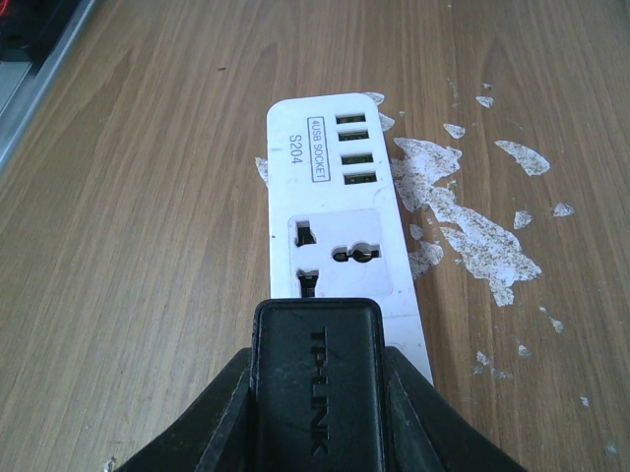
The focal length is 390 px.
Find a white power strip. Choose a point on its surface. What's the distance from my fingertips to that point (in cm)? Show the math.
Where the fingertips would meet: at (318, 369), depth ≈ 9.6 cm
White power strip: at (336, 228), depth ≈ 14.0 cm
Ahead = object depth - fingertip depth = 14.0 - 9.6 = 4.4 cm
Right of the fingertips ≈ 0.7 cm
Down from the fingertips ≈ -3.6 cm
Total distance = √(ahead² + right² + down²) = √(4.4² + 0.7² + (-3.6)²) = 5.7 cm
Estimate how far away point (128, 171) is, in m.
0.198
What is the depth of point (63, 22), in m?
0.258
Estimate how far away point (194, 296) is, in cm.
16.5
